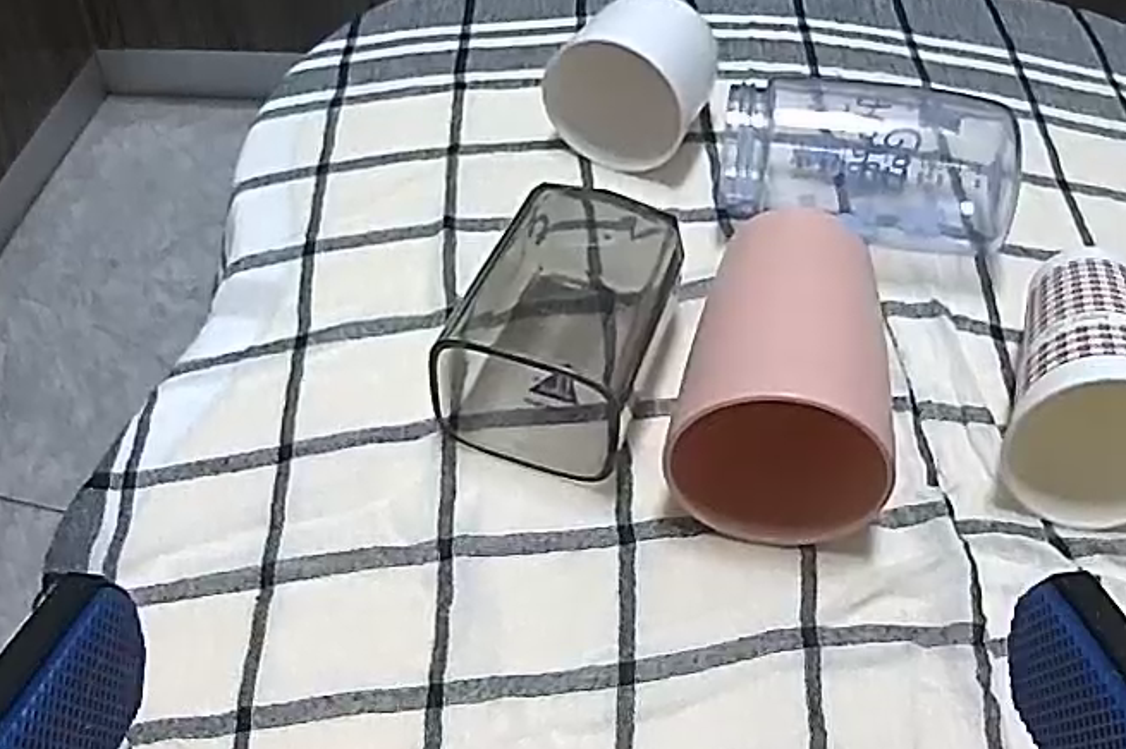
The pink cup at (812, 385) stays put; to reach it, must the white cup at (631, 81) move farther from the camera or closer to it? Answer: Closer
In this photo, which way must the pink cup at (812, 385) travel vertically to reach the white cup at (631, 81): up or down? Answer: Up
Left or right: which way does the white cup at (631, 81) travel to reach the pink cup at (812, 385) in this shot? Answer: Right
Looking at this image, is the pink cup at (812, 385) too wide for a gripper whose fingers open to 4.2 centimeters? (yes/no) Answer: Yes
